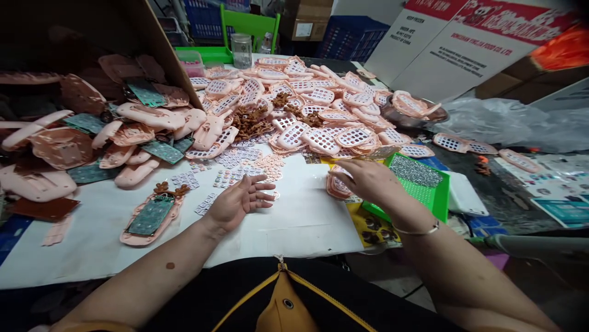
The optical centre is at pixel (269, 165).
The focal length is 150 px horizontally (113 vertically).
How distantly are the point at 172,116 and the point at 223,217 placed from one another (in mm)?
310

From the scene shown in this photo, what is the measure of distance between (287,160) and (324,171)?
0.105 metres

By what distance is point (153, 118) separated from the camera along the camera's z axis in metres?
0.306

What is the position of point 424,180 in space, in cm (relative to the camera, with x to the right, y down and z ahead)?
(40.5, 5.2, 38.3)

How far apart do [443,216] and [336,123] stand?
36.5 centimetres

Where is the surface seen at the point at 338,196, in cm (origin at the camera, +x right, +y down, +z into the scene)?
(16.2, 9.9, 34.6)

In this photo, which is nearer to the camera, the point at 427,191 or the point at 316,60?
the point at 427,191

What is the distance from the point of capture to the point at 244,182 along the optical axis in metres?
0.232

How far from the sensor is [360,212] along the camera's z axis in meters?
0.327

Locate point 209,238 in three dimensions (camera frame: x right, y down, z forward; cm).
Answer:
(-9.1, 14.7, 22.3)

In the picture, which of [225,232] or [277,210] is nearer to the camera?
[225,232]

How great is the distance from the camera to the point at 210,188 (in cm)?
32.7

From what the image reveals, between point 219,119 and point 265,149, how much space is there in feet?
0.487

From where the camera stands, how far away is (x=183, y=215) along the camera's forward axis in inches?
11.34

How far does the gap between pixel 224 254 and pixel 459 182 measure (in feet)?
2.001

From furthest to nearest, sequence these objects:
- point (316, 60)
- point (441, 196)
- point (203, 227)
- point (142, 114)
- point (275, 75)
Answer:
point (316, 60), point (275, 75), point (441, 196), point (142, 114), point (203, 227)

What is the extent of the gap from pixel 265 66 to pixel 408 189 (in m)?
0.684

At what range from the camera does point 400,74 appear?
0.706 meters

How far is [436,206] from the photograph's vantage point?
33.6cm

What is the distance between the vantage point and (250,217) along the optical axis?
0.298m

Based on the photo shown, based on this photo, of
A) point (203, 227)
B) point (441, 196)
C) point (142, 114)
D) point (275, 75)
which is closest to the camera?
point (203, 227)

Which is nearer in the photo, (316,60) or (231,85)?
(231,85)

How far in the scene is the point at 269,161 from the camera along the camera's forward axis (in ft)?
1.245
